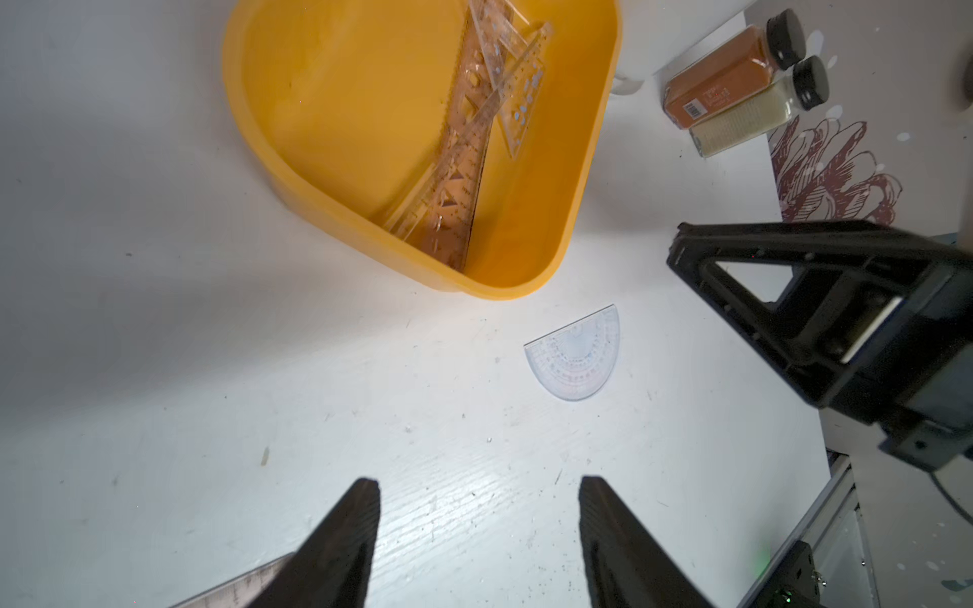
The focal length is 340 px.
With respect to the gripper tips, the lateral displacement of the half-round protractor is 72 mm right.
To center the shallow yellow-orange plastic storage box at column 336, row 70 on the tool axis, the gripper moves 83 mm left and 109 mm up.
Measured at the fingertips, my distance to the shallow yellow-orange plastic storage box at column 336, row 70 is 216 mm.
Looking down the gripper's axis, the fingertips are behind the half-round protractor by 158 mm.
